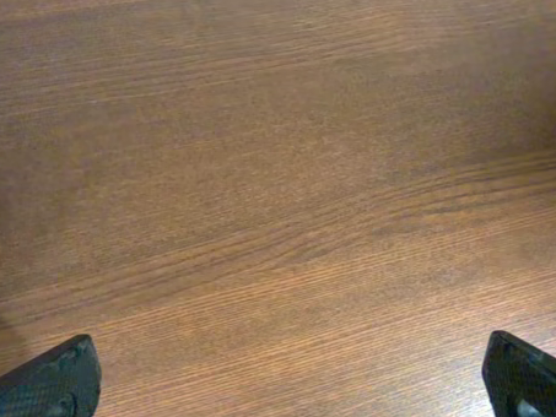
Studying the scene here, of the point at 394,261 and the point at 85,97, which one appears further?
the point at 85,97

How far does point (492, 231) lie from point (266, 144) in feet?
0.660

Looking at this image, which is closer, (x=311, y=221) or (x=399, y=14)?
(x=311, y=221)

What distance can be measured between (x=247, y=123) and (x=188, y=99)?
2.17 inches

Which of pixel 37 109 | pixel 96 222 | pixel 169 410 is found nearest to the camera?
pixel 169 410

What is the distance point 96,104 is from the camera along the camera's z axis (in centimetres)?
34.1

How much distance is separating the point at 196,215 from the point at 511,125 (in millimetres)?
291

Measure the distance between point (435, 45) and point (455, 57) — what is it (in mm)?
23

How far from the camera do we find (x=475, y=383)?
283mm

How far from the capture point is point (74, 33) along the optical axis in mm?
362

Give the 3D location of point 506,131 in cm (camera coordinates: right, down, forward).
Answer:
(20.7, -7.0, 35.2)

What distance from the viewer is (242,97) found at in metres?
0.350

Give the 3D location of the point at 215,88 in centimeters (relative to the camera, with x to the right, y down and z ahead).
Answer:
(-5.4, -10.4, 35.1)

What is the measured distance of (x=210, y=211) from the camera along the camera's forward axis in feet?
1.034

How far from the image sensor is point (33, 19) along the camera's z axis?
14.35 inches

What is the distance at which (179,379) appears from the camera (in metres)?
0.276

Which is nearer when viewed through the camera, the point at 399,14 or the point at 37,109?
the point at 37,109

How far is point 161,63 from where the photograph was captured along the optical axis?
1.170 feet

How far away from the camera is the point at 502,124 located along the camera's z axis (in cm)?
35.5

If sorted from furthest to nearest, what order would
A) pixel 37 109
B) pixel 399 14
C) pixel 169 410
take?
pixel 399 14 > pixel 37 109 > pixel 169 410

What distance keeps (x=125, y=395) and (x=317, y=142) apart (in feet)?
0.781

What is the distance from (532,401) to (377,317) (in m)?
0.226

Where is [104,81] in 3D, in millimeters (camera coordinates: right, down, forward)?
(-148, -109, 348)
